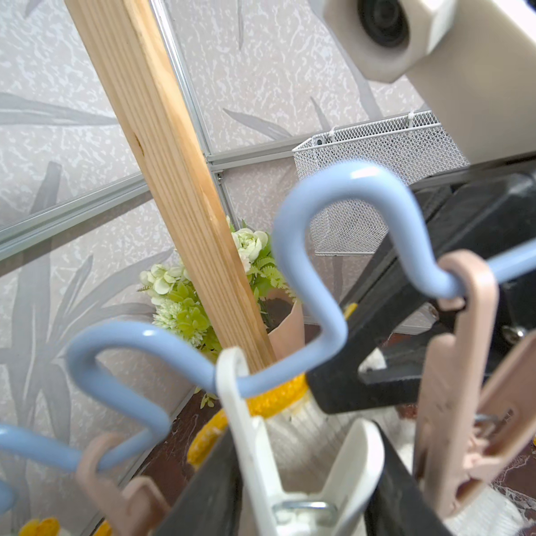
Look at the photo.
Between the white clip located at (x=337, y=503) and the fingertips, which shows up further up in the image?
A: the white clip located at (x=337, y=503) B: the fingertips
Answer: B: the fingertips
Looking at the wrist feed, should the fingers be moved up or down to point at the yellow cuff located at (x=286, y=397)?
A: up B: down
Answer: A: up
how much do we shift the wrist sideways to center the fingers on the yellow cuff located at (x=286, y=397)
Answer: 0.005 m left
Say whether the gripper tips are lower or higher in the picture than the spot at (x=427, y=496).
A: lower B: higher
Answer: B: higher
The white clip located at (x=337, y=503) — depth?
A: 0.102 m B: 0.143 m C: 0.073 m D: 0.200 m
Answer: C: 0.073 m
